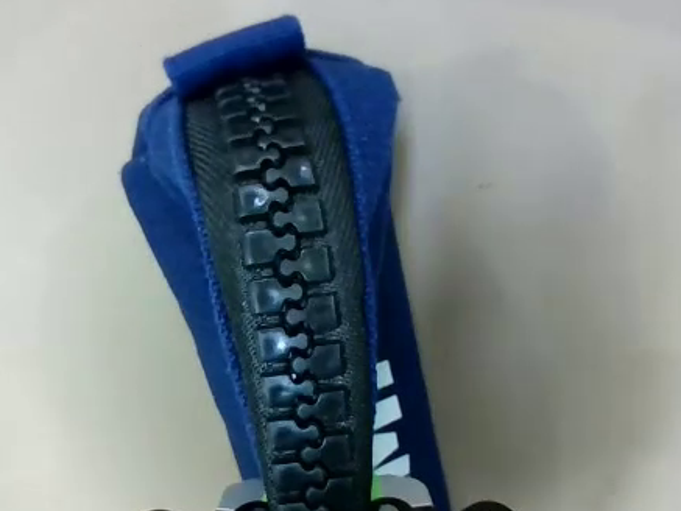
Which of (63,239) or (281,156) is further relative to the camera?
(63,239)

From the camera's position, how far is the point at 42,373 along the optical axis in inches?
8.62

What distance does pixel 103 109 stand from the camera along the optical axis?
0.649 ft

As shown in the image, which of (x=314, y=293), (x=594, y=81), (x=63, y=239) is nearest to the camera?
(x=314, y=293)

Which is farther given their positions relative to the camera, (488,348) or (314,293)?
(488,348)

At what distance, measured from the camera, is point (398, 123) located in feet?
0.614

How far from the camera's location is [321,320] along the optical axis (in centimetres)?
8.3

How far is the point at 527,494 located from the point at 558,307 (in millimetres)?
76

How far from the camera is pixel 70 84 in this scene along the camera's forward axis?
0.649 feet

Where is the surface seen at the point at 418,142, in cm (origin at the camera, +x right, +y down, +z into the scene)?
(2.6, -3.8, 18.8)

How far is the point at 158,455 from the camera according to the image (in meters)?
0.218

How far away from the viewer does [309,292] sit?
0.082 metres

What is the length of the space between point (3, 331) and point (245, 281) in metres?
0.194

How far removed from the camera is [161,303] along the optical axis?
0.207m

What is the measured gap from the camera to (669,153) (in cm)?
17.7

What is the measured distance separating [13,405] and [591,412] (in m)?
0.248

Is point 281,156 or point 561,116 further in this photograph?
point 561,116

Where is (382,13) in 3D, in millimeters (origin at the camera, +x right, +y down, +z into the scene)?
(15, -83, 182)

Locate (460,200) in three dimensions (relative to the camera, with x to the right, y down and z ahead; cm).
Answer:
(4.1, -1.9, 18.9)

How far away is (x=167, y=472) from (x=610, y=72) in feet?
0.760

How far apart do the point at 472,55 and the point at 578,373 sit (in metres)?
0.117

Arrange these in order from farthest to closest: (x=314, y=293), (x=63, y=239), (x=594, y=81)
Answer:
(x=63, y=239) → (x=594, y=81) → (x=314, y=293)

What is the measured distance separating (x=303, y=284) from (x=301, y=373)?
0.013 m
